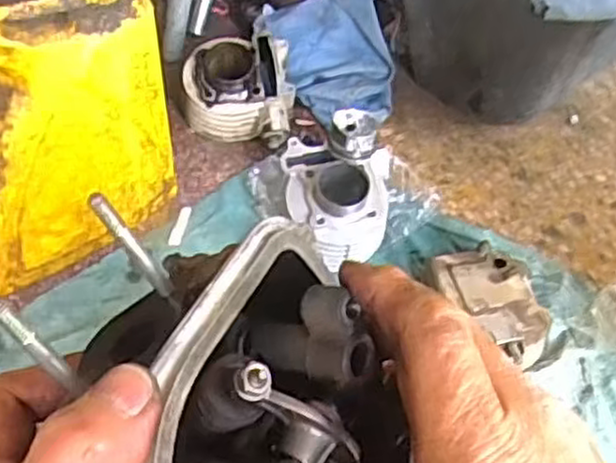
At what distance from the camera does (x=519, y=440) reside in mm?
185

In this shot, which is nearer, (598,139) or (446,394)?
(446,394)

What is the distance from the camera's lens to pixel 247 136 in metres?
0.878

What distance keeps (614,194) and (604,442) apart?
32.7 centimetres

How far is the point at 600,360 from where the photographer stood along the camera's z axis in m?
0.740

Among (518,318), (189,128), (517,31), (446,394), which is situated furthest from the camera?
(189,128)

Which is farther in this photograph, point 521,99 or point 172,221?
point 521,99

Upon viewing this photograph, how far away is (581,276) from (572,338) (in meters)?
0.084

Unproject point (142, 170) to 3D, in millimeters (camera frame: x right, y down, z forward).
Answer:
(-164, -61, 735)

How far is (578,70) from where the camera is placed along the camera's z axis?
3.103ft

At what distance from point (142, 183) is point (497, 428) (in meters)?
0.612

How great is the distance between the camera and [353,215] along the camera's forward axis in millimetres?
756

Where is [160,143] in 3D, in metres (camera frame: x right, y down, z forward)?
(-0.147, -0.087, 0.740)

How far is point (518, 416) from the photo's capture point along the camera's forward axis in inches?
7.53

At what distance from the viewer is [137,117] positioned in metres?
0.691

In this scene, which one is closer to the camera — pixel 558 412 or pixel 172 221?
pixel 558 412

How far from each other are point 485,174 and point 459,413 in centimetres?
73.0

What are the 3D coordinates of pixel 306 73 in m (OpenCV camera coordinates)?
(-0.002, -0.197, 0.925)

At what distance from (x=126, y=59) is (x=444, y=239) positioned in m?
0.388

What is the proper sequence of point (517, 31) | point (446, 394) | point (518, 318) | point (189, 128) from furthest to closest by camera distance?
point (189, 128), point (517, 31), point (518, 318), point (446, 394)

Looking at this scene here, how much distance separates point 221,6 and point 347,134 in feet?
1.285

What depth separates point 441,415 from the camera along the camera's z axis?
0.618ft

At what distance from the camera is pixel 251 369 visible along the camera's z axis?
0.689 feet
